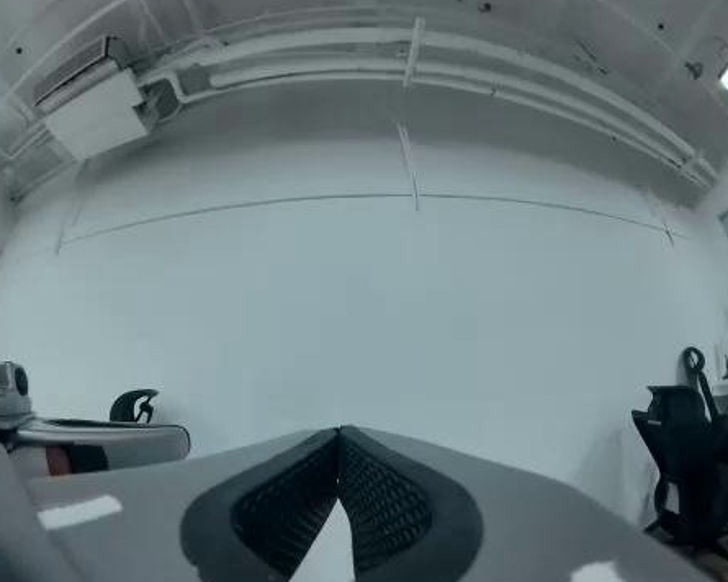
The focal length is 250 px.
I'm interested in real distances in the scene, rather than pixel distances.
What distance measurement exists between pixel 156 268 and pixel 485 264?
66.35 inches

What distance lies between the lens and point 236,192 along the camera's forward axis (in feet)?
4.17

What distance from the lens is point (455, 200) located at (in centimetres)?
125.9

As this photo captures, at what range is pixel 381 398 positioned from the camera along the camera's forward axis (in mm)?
888

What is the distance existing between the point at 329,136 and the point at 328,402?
4.984 feet

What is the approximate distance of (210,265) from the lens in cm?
109.2

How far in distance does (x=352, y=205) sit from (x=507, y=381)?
107.7 centimetres

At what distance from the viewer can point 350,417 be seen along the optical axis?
0.85m

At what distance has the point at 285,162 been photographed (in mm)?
1351

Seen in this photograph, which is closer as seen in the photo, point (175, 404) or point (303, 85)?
point (175, 404)

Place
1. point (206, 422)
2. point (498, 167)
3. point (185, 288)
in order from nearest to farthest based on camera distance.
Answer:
1. point (206, 422)
2. point (185, 288)
3. point (498, 167)

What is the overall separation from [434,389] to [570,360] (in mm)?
690

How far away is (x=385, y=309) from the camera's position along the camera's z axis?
40.39 inches

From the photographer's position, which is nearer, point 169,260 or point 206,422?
point 206,422

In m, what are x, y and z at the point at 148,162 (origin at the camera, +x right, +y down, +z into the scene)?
(-1.676, -1.061, 1.444)

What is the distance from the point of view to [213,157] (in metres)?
1.41

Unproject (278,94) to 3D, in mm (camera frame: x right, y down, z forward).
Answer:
(-657, -1633, 1683)

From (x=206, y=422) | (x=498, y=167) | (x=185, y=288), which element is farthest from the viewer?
(x=498, y=167)

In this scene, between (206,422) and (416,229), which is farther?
(416,229)

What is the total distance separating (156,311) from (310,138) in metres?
1.35

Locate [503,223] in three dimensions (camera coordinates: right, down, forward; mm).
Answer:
(733, -362, 1221)

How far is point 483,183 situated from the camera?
1.31 meters

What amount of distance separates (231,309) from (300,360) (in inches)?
15.59
